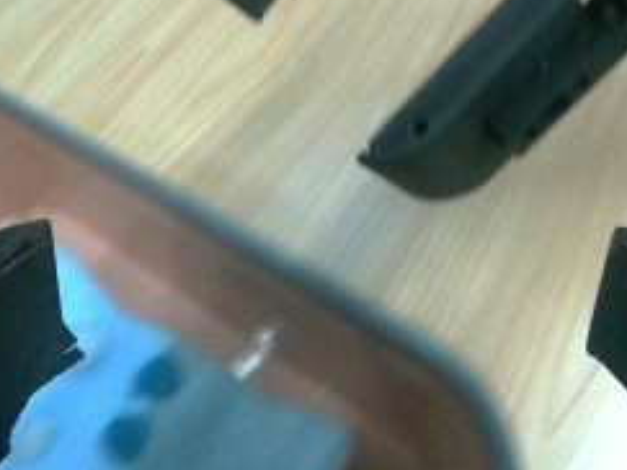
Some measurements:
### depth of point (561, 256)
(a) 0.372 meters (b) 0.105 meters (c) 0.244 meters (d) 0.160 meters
(c) 0.244 meters

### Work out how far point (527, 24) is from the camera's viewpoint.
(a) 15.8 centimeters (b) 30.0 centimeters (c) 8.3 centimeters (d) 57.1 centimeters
(c) 8.3 centimeters

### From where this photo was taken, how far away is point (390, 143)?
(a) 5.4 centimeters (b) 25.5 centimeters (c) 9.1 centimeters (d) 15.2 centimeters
(c) 9.1 centimeters

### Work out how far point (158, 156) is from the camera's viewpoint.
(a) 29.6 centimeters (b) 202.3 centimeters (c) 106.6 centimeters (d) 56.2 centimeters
(a) 29.6 centimeters

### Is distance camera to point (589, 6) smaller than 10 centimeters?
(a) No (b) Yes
(b) Yes

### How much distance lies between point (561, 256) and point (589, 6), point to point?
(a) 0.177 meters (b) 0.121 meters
(a) 0.177 meters

